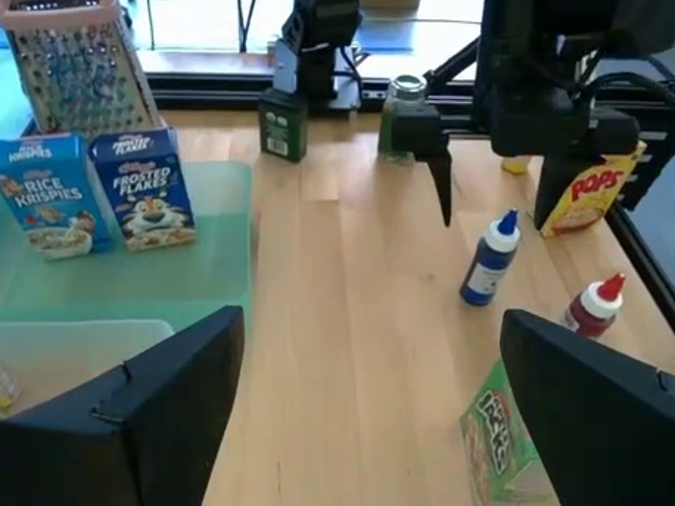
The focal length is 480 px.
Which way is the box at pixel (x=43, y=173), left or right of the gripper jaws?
Left

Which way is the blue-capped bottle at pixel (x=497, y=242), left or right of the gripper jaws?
Right

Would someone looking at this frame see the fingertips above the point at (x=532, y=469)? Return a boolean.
True

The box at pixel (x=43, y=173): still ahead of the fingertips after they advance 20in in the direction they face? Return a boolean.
False

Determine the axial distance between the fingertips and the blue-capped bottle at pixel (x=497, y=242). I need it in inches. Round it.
12in

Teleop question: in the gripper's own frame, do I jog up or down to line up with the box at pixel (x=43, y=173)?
Down

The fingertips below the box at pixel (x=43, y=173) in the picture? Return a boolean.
True

